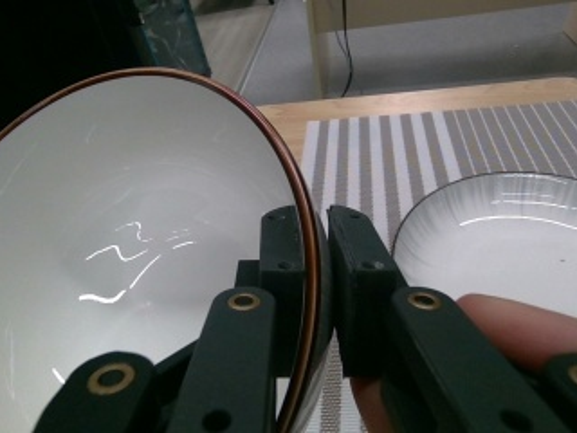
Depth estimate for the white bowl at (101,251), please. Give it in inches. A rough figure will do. approximately 7in
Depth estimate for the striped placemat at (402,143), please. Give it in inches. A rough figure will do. approximately 16in
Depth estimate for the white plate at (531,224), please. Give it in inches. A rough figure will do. approximately 12in
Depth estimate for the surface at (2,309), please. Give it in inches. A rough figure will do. approximately 6in
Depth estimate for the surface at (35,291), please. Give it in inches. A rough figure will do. approximately 7in
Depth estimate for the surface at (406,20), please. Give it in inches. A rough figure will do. approximately 55in
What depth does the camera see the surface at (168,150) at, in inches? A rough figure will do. approximately 6in
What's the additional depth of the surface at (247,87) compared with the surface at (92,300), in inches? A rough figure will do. approximately 75in
